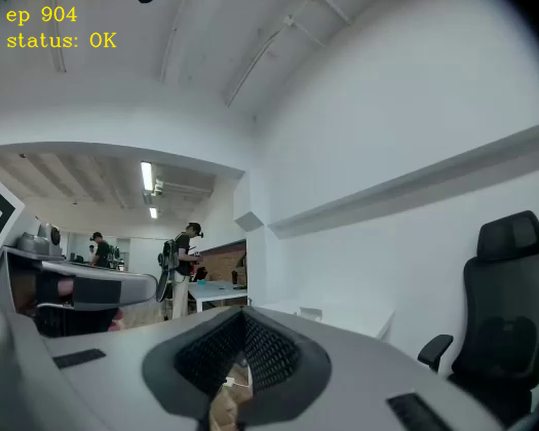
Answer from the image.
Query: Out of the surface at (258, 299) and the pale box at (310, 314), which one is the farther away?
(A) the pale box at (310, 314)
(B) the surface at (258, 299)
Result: (B)
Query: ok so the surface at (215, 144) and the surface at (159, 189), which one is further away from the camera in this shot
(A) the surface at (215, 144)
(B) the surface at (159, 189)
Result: (B)
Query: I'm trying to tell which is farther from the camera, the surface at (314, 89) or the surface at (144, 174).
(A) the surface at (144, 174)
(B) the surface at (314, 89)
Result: (A)
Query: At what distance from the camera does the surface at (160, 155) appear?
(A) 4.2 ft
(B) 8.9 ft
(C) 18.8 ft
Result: (A)
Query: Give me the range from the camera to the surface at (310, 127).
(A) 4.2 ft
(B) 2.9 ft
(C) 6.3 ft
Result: (A)
